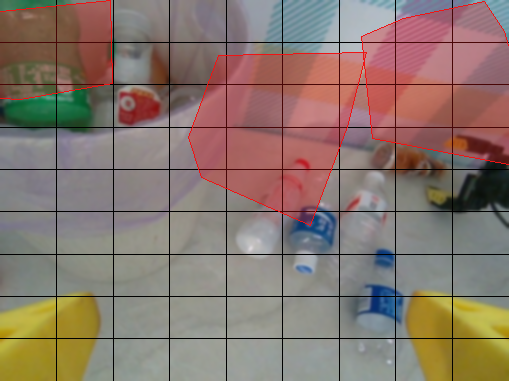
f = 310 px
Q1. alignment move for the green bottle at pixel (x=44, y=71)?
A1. 0.15 metres left and 0.05 metres up

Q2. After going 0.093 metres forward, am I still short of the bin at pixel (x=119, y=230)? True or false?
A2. True

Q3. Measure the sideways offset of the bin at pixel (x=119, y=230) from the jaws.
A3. 0.10 metres left

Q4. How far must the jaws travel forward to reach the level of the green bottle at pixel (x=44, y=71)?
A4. 0.18 metres

